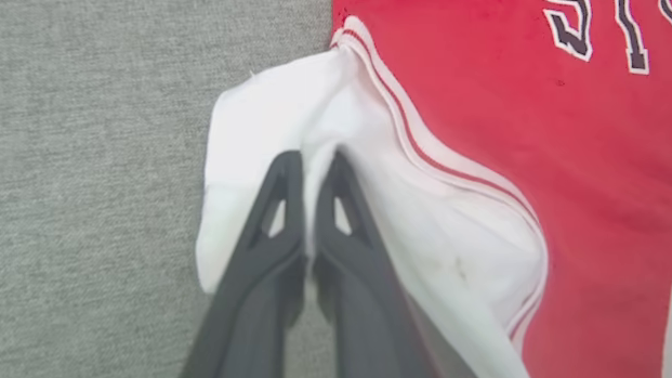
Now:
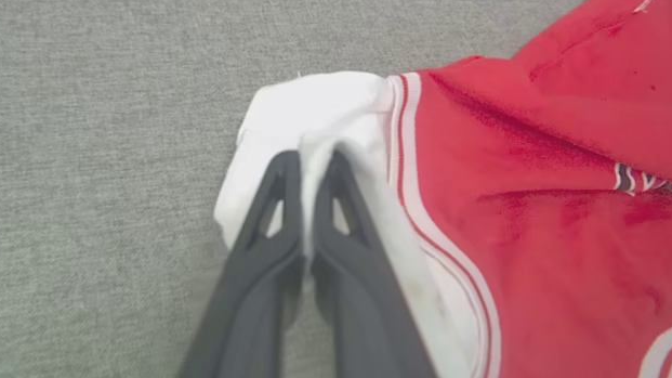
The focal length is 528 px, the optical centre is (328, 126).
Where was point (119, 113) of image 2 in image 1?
[174, 2]
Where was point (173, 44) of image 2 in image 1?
out of view
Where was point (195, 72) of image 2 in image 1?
out of view
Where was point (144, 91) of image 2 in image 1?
out of view
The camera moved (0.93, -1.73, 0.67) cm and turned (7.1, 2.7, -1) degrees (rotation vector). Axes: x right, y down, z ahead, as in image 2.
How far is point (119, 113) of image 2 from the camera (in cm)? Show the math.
Match in image 1: (174, 2)
Lens distortion: small
Without the rotation = (174, 2) rotated by (-7.1, -2.7, 1) degrees = (152, 65)
Shift in y = 65 − 113 = -48 px
Pixels from centre = 65 − 126 = -61 px
Depth = (focal length × move down − pixels from centre × move ahead) ÷ shift = (528 × (-1.73) − (-61) × 0.67) ÷ (-48) = (-913.44 − (-40.87)) ÷ (-48) = -872.57 ÷ (-48) = 18.2 cm
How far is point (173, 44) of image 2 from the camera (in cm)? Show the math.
Match in image 1: out of view, so can't triangulate
Estimated depth ≈ 20.4 cm
